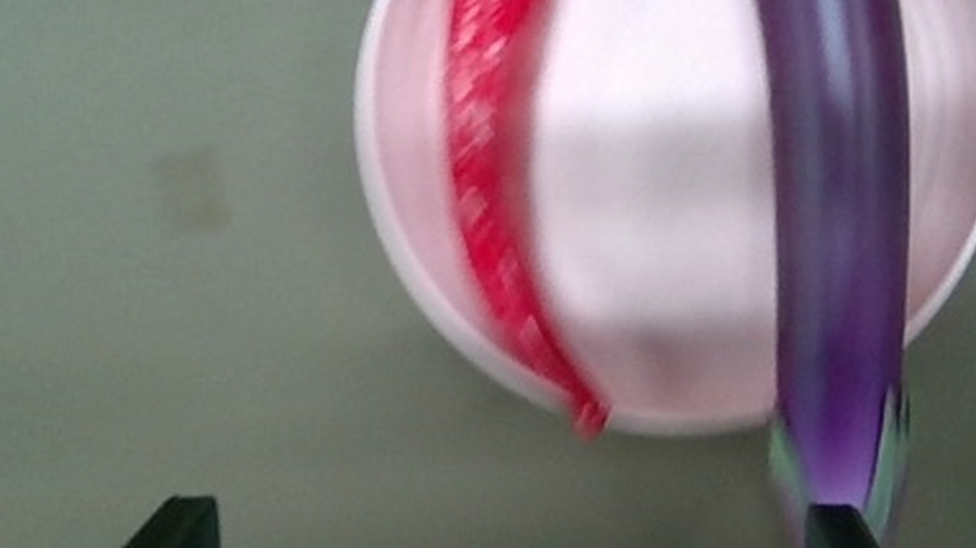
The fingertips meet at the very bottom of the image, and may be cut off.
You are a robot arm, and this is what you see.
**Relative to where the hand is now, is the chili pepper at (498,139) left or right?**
left

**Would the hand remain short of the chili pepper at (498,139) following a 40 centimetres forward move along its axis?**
no

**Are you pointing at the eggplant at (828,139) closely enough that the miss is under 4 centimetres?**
no

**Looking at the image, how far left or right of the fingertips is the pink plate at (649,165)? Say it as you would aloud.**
three centimetres to the right

